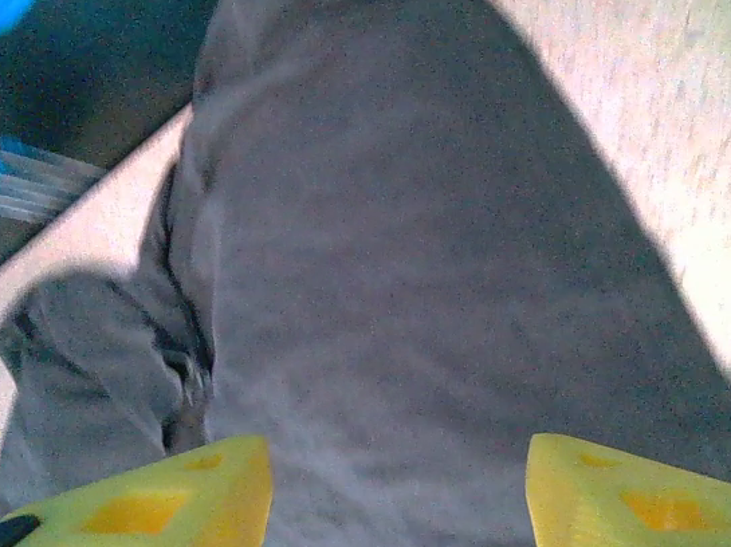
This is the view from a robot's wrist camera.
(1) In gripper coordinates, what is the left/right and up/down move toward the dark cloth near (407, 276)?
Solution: right 0.3 inches, down 3.0 inches
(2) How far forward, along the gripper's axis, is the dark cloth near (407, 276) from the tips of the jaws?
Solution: about 8.6 inches
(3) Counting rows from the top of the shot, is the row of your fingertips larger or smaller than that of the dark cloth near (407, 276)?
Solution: larger
